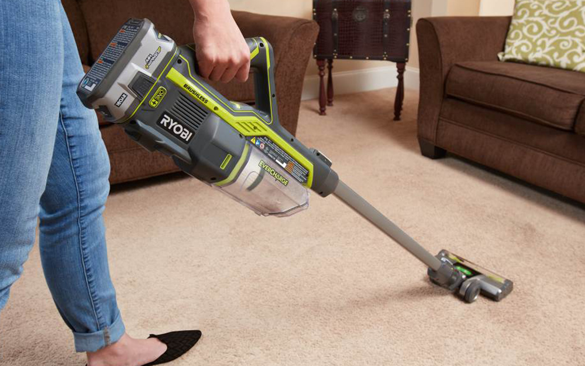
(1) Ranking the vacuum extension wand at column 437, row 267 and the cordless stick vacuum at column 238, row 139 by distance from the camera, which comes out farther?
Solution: The vacuum extension wand
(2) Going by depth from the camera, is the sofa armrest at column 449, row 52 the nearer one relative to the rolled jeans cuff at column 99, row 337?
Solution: No
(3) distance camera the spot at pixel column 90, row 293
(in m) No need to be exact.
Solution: 1.8 m
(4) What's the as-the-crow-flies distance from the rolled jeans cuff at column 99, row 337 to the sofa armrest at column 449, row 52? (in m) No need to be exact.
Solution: 2.0 m
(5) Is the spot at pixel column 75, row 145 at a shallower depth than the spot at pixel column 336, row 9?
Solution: Yes
